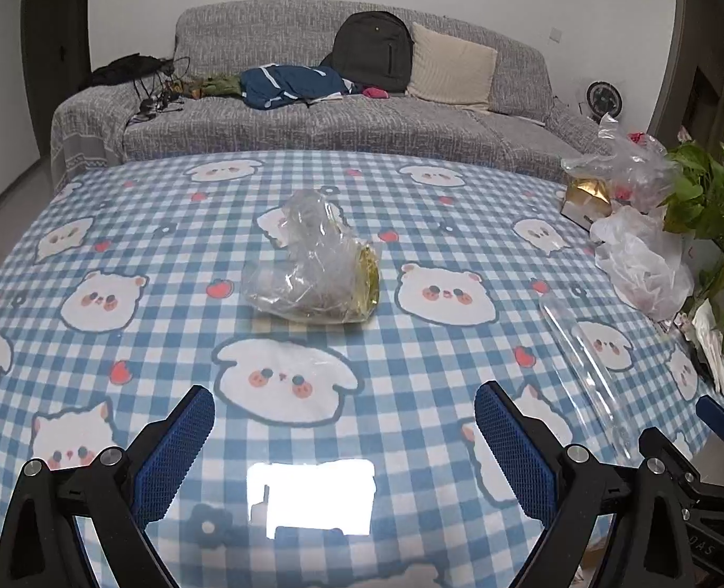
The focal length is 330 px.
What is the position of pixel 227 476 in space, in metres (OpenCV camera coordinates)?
(-0.084, 0.115, 0.169)

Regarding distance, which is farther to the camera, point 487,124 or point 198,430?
point 487,124

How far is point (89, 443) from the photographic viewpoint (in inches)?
6.07

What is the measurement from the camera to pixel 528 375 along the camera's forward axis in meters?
0.255

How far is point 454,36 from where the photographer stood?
117.1cm

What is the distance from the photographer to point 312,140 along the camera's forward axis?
0.861m

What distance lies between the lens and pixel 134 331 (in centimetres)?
22.9

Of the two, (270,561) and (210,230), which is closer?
(270,561)

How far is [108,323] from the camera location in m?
0.228

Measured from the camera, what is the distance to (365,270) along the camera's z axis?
264 millimetres

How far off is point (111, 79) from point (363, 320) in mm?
1264

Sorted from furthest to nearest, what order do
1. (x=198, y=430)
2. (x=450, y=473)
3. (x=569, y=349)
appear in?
1. (x=569, y=349)
2. (x=450, y=473)
3. (x=198, y=430)

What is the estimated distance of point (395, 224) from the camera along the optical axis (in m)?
0.386

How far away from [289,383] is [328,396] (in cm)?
3.0

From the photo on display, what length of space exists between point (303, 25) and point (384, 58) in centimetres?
40.6

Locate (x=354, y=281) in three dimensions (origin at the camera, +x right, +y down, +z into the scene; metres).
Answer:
(-0.006, -0.010, 0.252)

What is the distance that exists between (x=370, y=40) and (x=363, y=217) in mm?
1231
